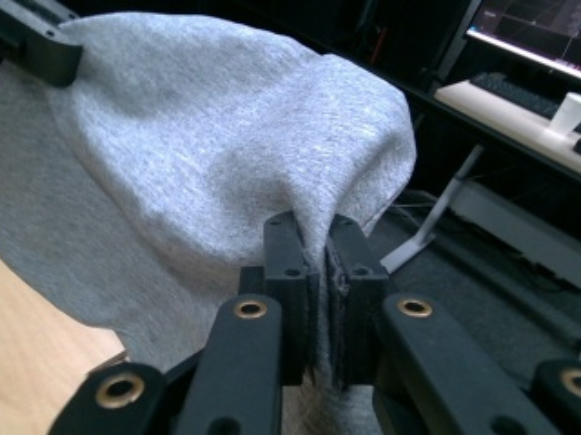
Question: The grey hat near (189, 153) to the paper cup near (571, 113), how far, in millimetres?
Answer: 1238 millimetres

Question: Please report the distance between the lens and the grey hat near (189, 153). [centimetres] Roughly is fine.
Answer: 16 centimetres

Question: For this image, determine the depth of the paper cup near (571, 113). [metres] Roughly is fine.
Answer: 1.08 metres

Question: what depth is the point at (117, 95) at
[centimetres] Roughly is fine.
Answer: 17 centimetres

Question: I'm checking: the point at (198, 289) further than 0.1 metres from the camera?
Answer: Yes

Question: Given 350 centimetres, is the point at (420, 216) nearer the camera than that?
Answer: Yes

